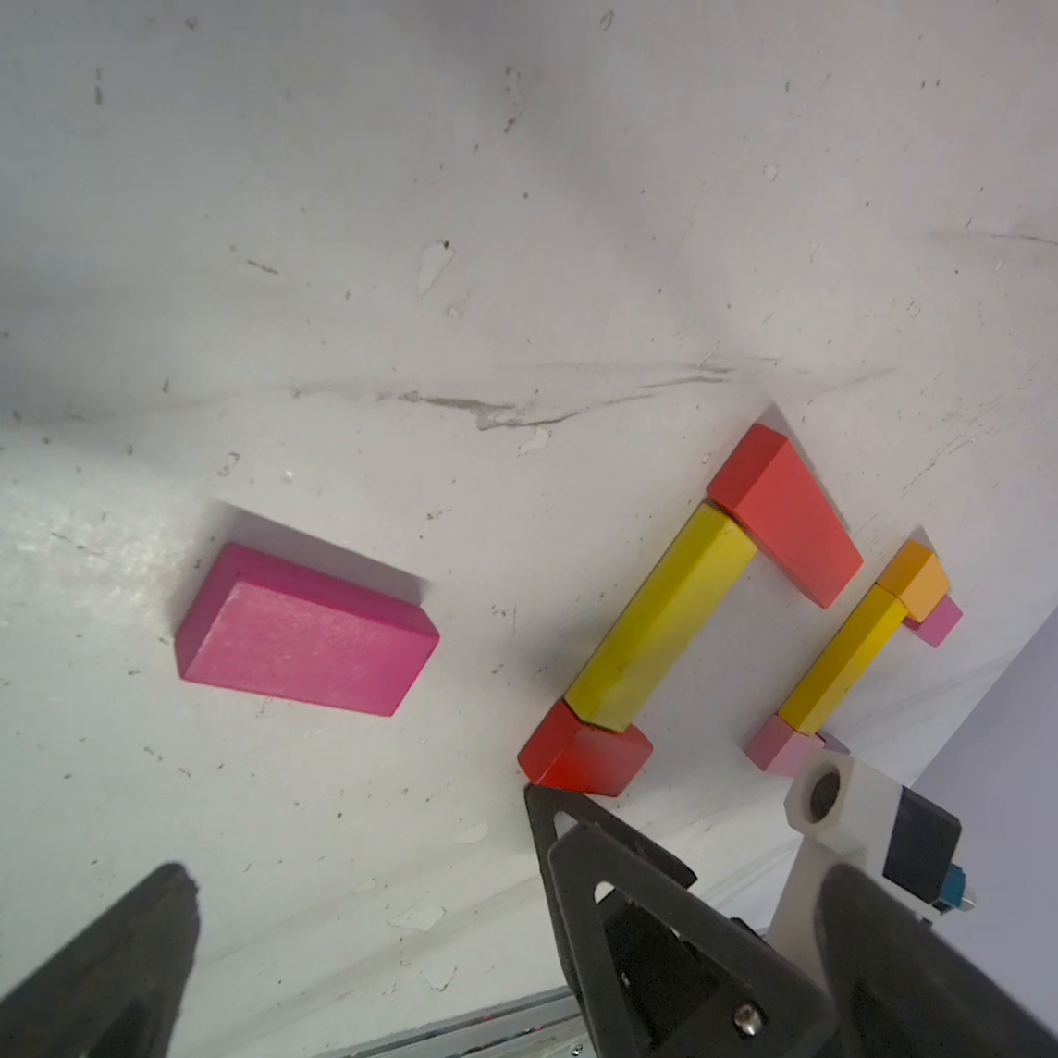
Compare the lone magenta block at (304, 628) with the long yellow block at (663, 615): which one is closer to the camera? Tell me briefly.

That's the lone magenta block.

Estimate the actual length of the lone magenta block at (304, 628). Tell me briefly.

Approximately 0.061 m.

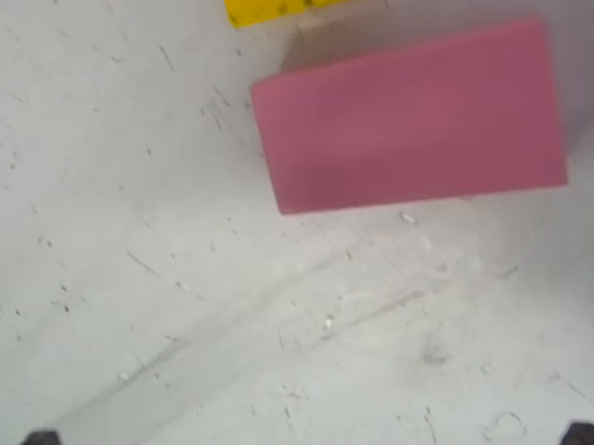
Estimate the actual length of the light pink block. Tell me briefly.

Approximately 0.060 m.

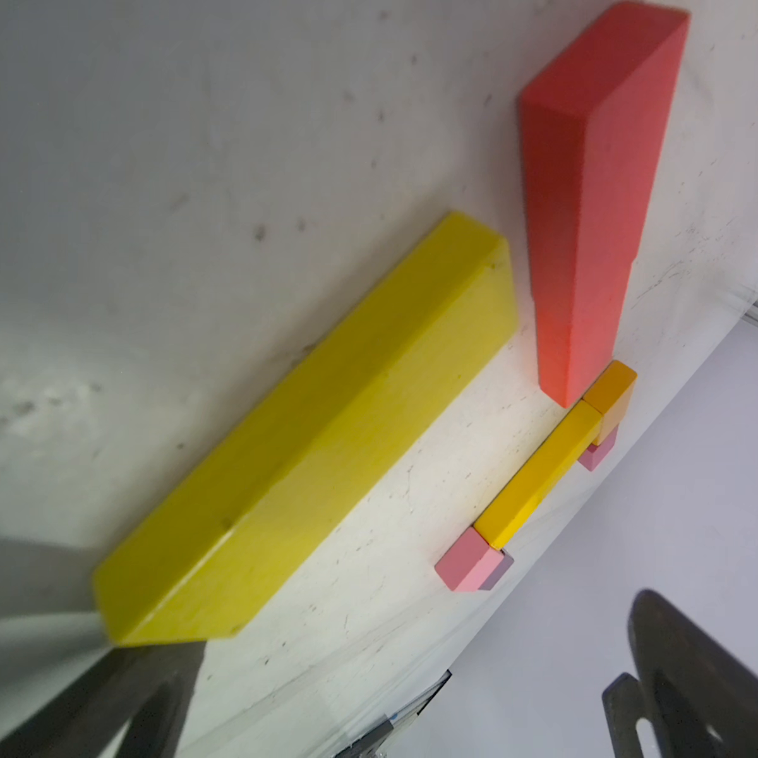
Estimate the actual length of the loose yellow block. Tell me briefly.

Approximately 0.088 m.

